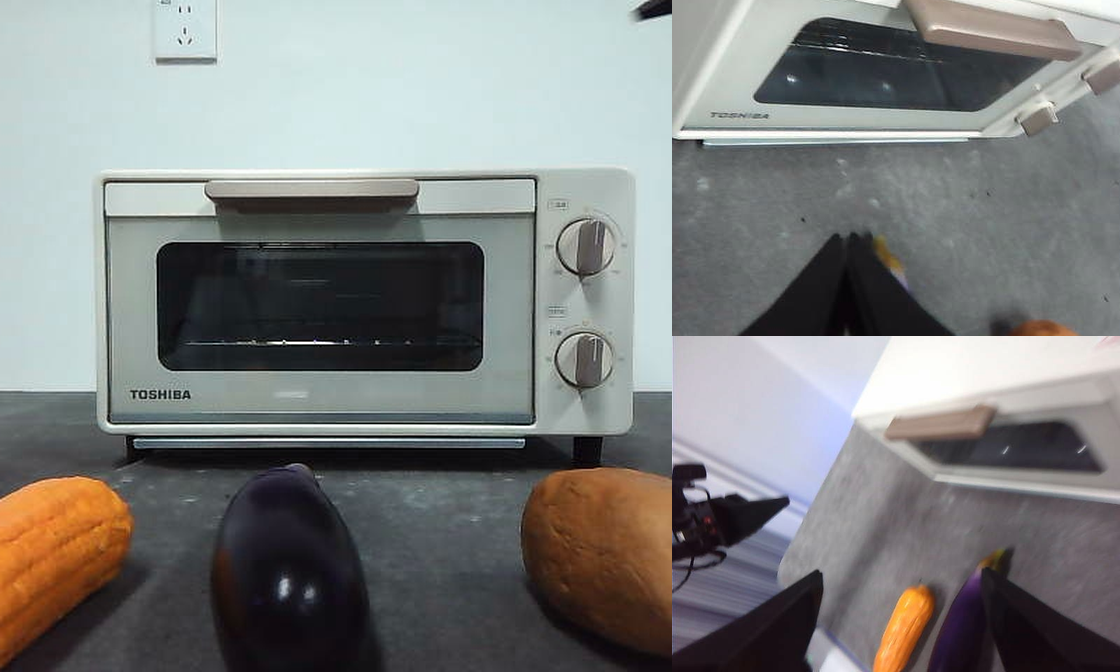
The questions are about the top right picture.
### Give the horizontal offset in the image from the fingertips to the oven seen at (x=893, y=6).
right: 2.4 centimetres

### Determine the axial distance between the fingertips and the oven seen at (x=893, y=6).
16.6 centimetres

